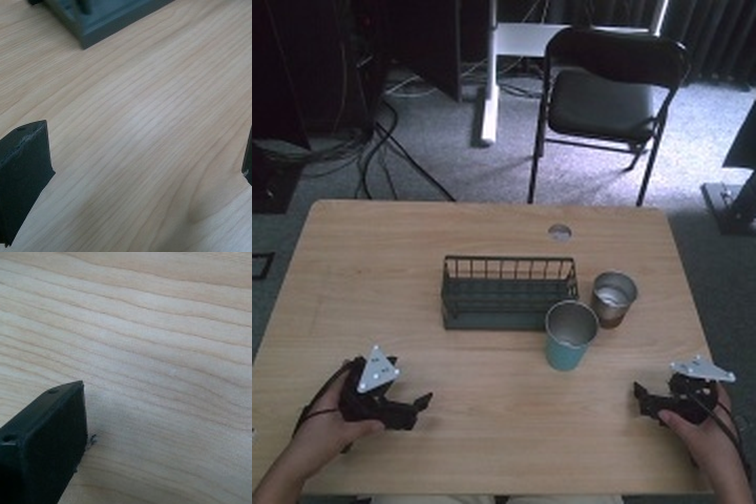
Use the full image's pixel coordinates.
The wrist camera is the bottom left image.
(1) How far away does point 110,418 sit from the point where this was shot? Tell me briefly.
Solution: 10.6 cm from the camera.
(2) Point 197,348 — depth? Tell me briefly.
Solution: 11.6 cm.
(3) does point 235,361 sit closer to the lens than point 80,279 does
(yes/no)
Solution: yes
